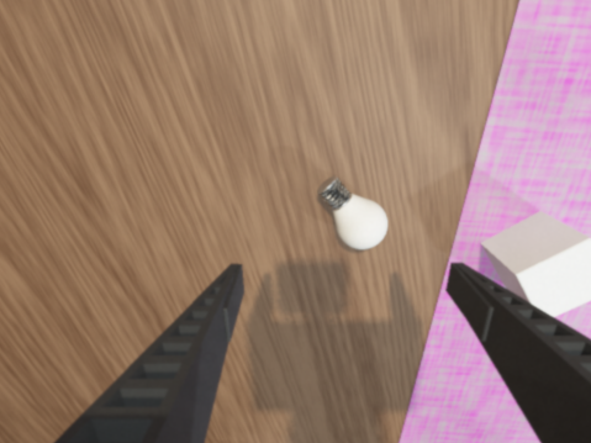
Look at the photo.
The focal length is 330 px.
From the viewpoint of this photo, the cube located at (547, 263) is 0.198 metres away.
Depth-wise, the surface at (374, 332) exceeds the bulb located at (354, 215) by 0.074 metres.
Of the surface at (122, 219) and the surface at (330, 103), the one in front from the camera's view is the surface at (330, 103).
The surface at (252, 177) lies at roughly 0.229 metres from the camera.
